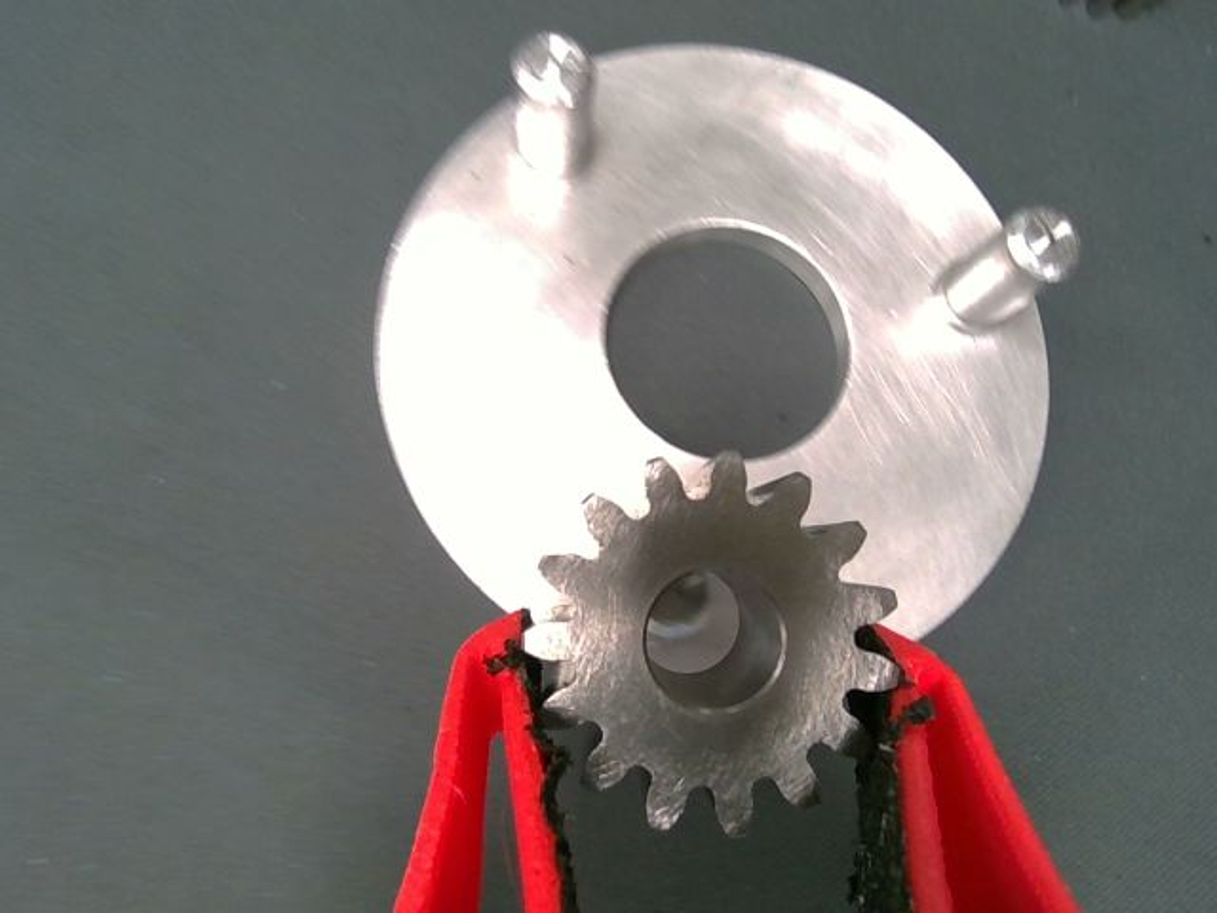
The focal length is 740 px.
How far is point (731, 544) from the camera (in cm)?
8.0
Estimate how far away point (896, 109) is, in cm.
17.0
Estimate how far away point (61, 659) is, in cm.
12.7
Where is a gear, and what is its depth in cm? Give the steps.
Location: (733, 723)
Opposite edges: (600, 786), (809, 496)
Apparent size = √((809 − 600)² + (786 − 496)²) = 357 px
Physical size ≈ 3.8 cm
Depth = focal length × physical size / apparent size = 740 × 3.8 / 357 = 7.9 cm
